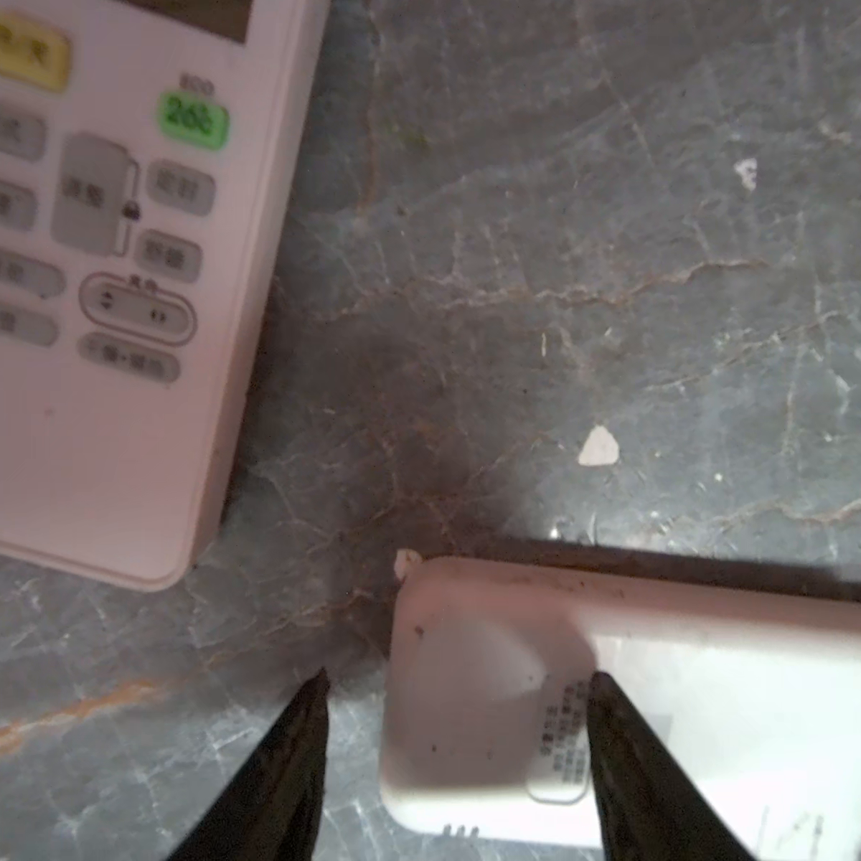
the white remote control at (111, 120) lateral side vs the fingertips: Left
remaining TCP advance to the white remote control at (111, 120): 3 centimeters
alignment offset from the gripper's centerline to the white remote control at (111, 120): Left 5 centimeters; up 9 centimeters
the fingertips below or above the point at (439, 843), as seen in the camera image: Above
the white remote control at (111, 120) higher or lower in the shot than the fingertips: Higher
